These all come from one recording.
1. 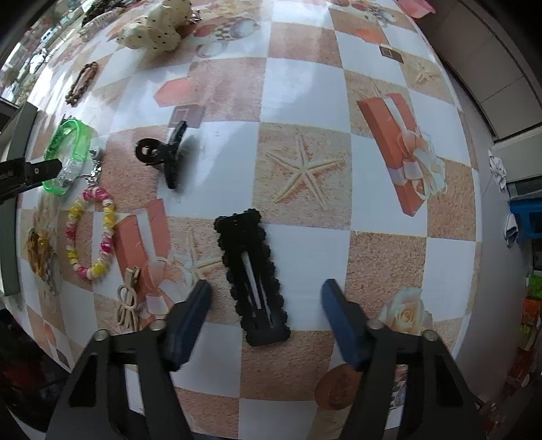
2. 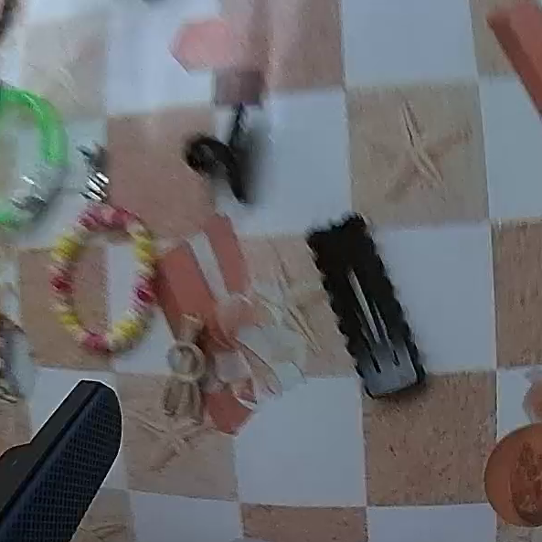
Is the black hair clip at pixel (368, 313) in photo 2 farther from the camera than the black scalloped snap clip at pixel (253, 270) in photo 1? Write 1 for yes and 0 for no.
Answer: 1
